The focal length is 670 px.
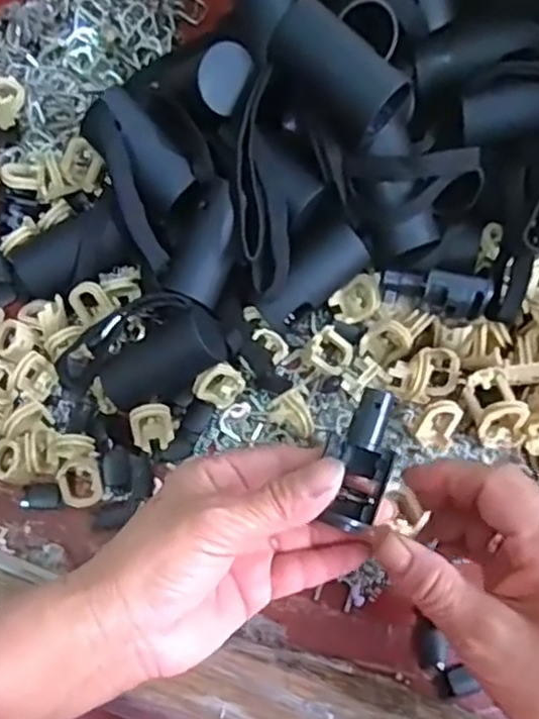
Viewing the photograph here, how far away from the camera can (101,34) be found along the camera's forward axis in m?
0.432

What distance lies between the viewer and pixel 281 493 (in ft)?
0.784

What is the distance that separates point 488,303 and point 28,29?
1.043ft

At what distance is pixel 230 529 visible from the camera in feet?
0.763

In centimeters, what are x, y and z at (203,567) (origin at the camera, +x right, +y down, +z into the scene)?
(-2.4, 7.4, 22.8)

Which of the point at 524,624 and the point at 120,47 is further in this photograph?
the point at 120,47

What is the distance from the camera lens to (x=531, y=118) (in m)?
0.366

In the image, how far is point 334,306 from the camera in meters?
0.383

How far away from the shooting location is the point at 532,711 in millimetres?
227

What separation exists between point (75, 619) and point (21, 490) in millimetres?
132

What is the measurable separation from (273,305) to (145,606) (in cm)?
18.1

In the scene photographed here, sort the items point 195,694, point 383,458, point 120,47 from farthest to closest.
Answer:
point 120,47 > point 195,694 > point 383,458

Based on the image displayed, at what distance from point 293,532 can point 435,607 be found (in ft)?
0.216

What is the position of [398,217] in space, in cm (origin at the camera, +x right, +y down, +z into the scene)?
(6.1, -6.6, 35.5)

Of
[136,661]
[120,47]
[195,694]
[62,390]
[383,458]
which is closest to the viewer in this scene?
[136,661]

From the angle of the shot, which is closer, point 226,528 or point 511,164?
point 226,528

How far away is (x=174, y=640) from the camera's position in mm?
233

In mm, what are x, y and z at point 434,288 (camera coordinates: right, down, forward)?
(80, -32, 353)

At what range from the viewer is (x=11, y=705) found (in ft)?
0.693

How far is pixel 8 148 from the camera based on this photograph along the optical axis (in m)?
0.402

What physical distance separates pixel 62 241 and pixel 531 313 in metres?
0.248

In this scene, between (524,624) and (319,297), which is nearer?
(524,624)

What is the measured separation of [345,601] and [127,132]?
255mm
